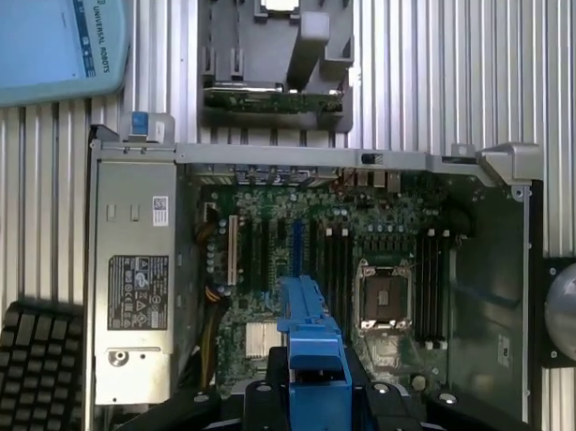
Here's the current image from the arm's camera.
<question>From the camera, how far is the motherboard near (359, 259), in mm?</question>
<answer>482 millimeters.</answer>
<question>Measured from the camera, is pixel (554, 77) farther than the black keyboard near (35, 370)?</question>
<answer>Yes.</answer>
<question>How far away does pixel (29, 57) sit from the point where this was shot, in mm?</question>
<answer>436 millimeters.</answer>
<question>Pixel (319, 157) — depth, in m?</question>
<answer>0.327 meters.</answer>
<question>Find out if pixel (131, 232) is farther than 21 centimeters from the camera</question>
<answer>Yes.</answer>
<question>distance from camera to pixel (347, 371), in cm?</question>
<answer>12.4 centimeters.</answer>
